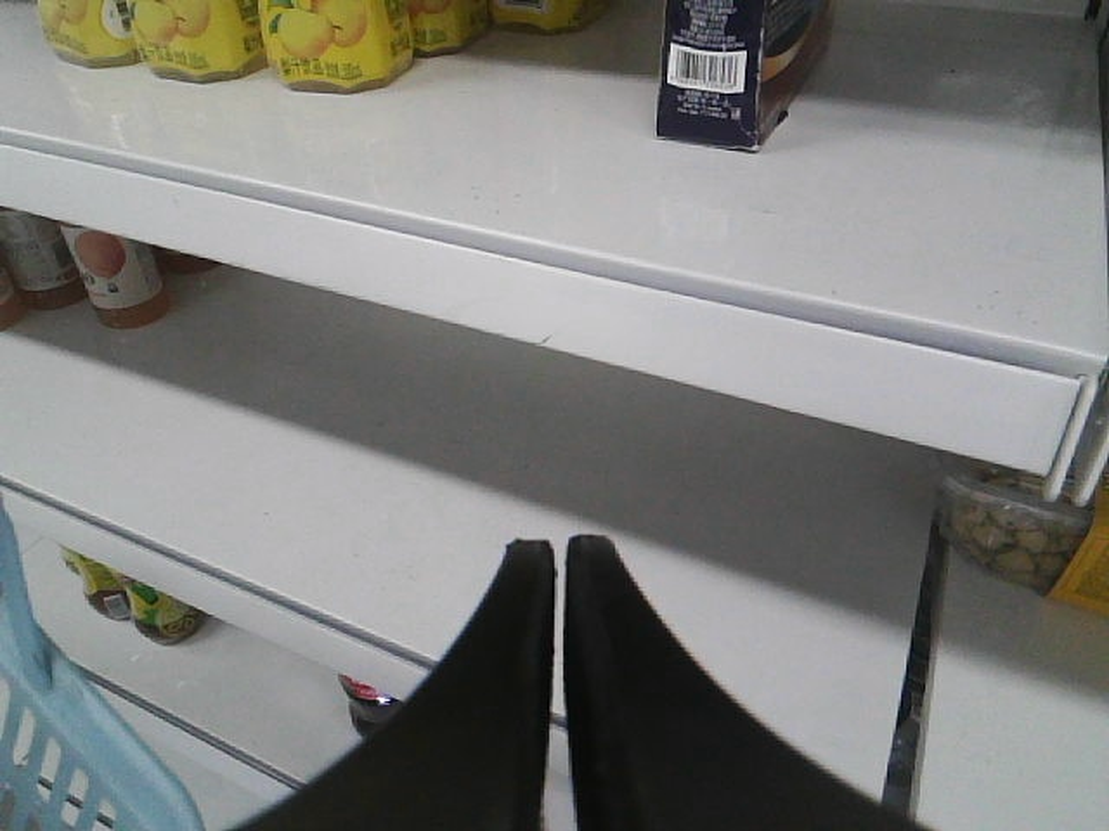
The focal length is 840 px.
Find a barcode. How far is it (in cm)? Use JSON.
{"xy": [690, 68], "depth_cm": 32.3}
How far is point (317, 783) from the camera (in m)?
0.061
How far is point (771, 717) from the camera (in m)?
0.478
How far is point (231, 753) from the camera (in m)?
0.746
